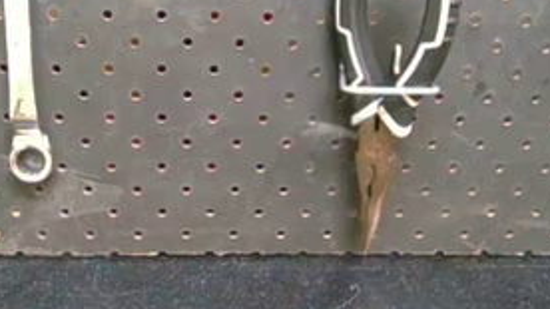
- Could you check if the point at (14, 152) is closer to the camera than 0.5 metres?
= Yes.
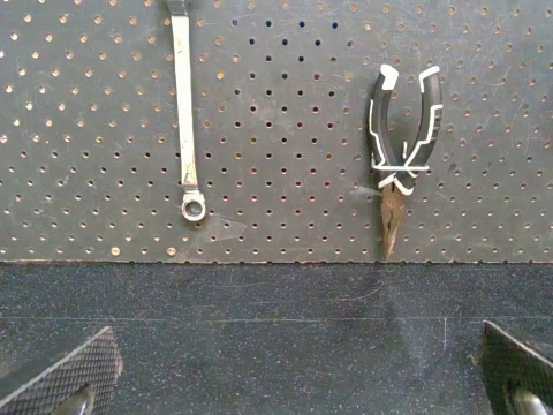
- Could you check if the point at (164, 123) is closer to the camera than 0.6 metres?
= Yes.
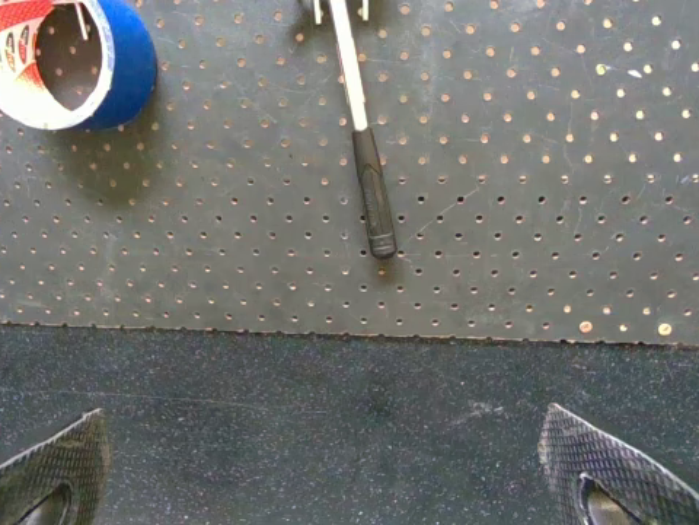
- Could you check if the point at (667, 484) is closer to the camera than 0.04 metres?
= No.
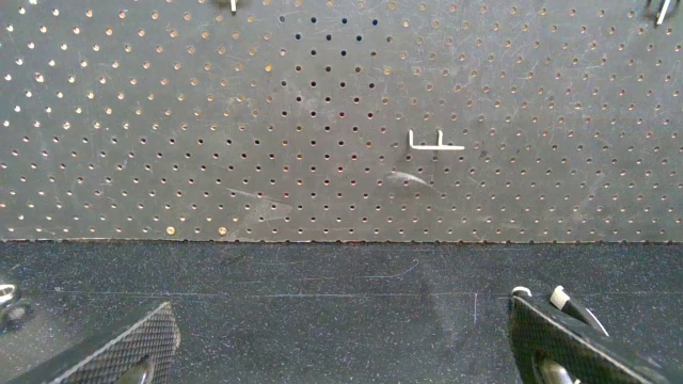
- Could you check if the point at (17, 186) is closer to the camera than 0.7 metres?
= Yes.
